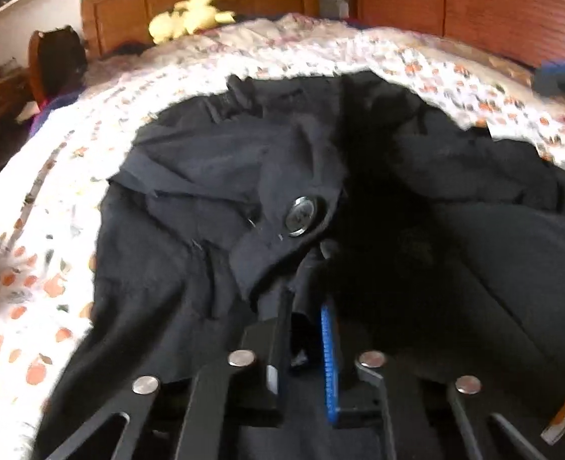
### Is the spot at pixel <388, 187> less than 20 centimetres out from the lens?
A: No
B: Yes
A

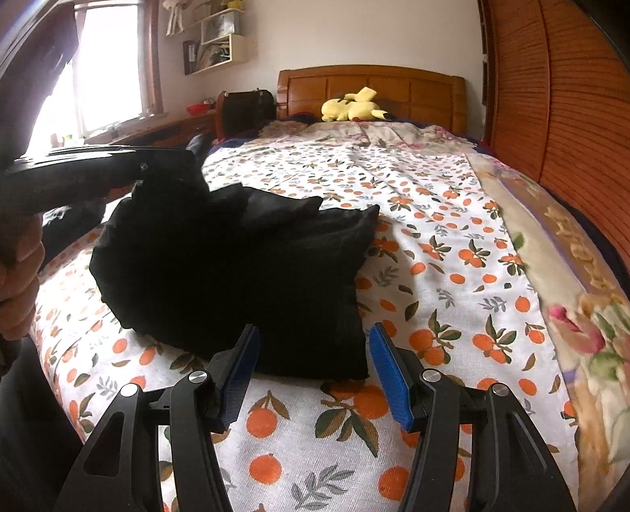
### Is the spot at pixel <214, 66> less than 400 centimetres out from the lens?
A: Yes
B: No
A

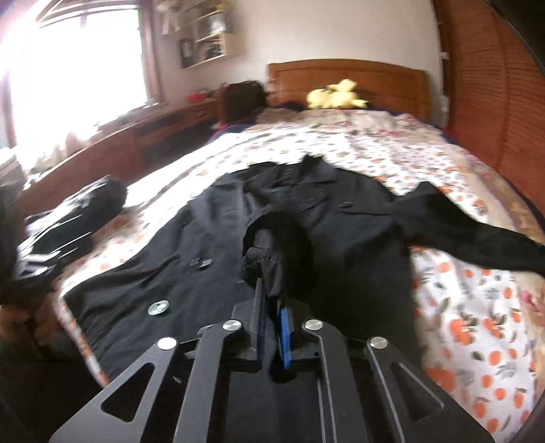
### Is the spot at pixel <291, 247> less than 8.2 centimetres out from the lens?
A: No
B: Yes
A

